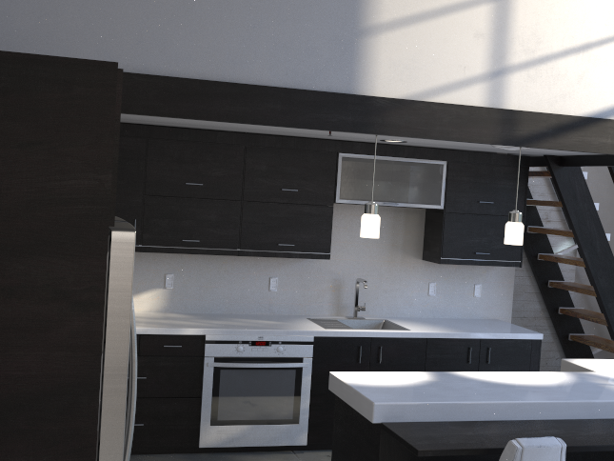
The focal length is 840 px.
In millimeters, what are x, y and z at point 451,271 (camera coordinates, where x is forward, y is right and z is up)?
(7119, 1212, -346)

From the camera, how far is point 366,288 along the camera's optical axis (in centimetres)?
690

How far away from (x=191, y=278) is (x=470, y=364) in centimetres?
223

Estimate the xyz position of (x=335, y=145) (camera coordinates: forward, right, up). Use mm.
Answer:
(6390, 216, 646)

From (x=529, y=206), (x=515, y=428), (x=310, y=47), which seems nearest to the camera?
(x=515, y=428)

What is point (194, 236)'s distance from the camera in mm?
6122

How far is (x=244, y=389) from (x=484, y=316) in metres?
2.38

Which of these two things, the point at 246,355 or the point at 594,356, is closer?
the point at 246,355

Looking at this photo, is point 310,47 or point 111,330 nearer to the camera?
point 111,330

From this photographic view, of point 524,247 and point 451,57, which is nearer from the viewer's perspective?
point 451,57

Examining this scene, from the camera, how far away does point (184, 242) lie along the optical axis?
20.0 ft

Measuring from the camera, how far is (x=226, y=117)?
13.4ft

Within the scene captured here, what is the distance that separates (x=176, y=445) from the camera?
5845mm

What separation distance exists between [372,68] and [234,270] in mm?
2670

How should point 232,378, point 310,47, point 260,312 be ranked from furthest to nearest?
point 260,312 → point 232,378 → point 310,47

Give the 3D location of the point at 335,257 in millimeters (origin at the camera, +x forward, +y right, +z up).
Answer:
(6805, 229, -218)

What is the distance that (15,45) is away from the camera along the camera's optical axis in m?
3.80

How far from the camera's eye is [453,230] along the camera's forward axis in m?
6.73

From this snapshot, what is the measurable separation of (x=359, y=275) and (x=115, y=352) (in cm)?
482

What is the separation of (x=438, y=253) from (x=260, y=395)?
186cm

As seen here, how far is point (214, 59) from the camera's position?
13.4 ft

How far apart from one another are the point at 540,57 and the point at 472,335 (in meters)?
2.54

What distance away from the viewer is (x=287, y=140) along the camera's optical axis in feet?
20.6
